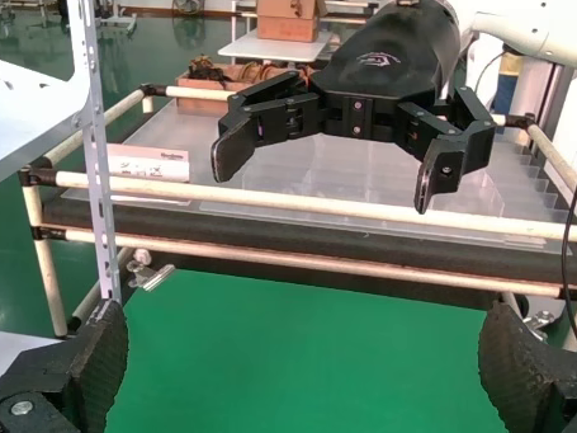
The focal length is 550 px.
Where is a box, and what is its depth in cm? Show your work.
Location: (288, 10)
Endpoints: (257, 16), (319, 18)
Apparent size = √((319 - 257)² + (18 - 16)²) = 62 px
Actual size ≈ 34.0 cm
Depth = focal length × actual size / apparent size = 550 × 34.0 / 62 = 301.6 cm
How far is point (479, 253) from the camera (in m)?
0.99
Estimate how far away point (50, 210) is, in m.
1.06
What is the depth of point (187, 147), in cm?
129.9
